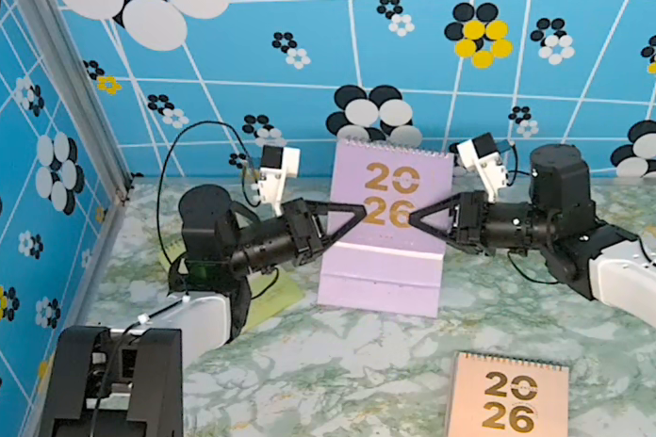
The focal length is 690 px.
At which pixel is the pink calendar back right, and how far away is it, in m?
(506, 431), 0.882 m
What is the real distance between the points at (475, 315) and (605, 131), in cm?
41.1
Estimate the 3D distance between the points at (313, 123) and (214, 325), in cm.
55.6
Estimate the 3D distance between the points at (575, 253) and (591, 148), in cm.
53.3
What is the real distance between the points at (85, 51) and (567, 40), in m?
0.741
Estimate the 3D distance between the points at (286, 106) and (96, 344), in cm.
66.7
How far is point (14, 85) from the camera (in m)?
0.962
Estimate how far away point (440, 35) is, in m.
1.053
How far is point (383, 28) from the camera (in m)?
1.047
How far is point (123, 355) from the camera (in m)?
0.564
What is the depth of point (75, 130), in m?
1.135
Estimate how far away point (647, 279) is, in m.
0.659
